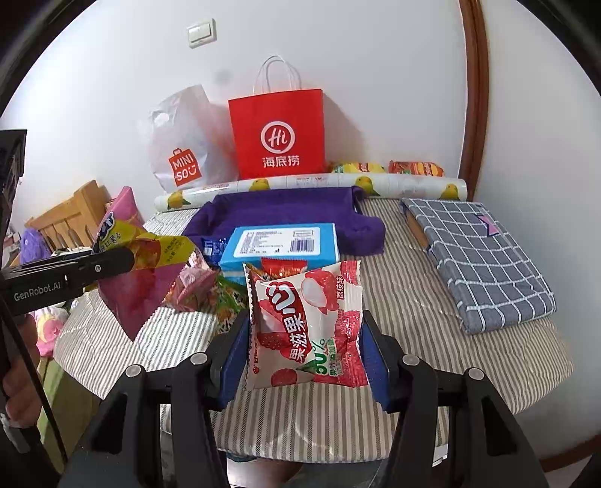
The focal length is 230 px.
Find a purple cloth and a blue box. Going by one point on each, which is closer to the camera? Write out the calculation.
Purple cloth: at (360, 234), depth: about 35.9 cm
Blue box: at (311, 243), depth: about 30.5 cm
Comparison: 30.5 < 35.9
Closer: blue box
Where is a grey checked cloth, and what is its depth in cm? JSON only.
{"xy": [497, 287], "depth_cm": 25.9}
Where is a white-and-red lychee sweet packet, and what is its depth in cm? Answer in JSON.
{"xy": [305, 317], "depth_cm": 10.7}
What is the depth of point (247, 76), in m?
0.488
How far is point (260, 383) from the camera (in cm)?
9.9
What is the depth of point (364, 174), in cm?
52.1
